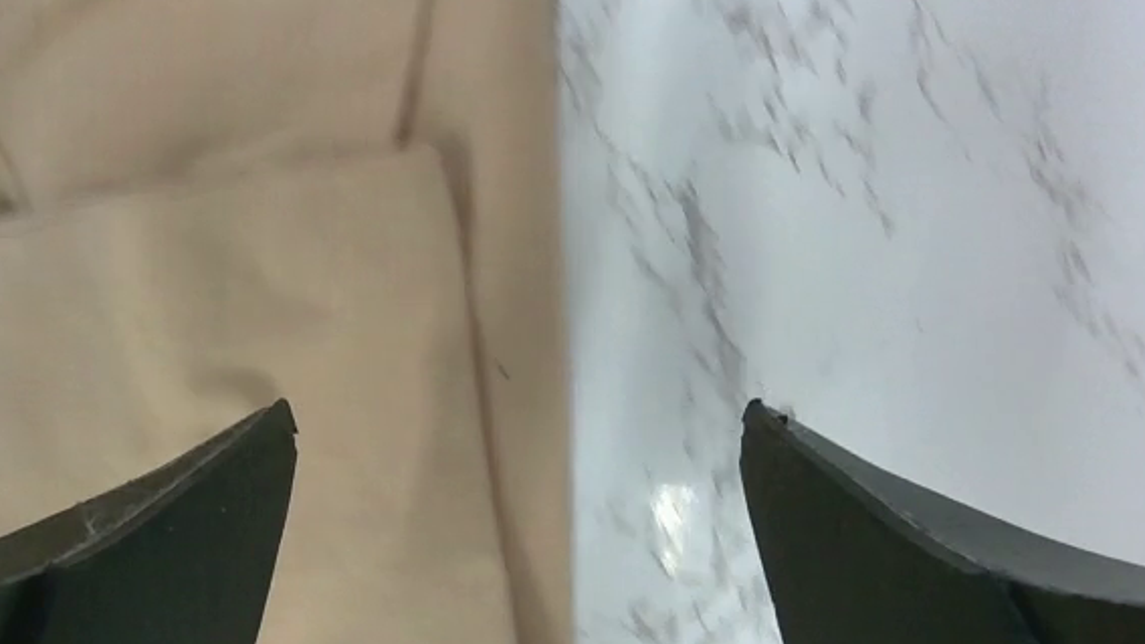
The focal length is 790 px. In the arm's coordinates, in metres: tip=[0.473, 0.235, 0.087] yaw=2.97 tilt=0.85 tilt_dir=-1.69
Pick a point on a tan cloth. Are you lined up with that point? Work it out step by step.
Tan cloth: at (209, 23)
Spot straight below the gripper: (531, 389)
Gap right in the image ~ -0.090 m
Gap up in the image ~ 0.103 m
Image right, in the arm's axes = (cos(yaw), sin(yaw)) = (cos(2.97), sin(2.97)) = (-0.985, 0.171)
Image up, in the arm's axes = (-sin(yaw), cos(yaw)) = (-0.171, -0.985)
Move = gap right * image right + gap up * image up = -0.090 * (-0.985, 0.171) + 0.103 * (-0.171, -0.985) = (0.071, -0.117) m
Target = tip + move = (0.473, 0.235) + (0.071, -0.117) = (0.544, 0.118) m
Distance to move = sqrt(0.071**2 + (-0.117)**2) = 0.137 m
Lined up (within 0.02 m)? 0.137 >= 0.02, so no
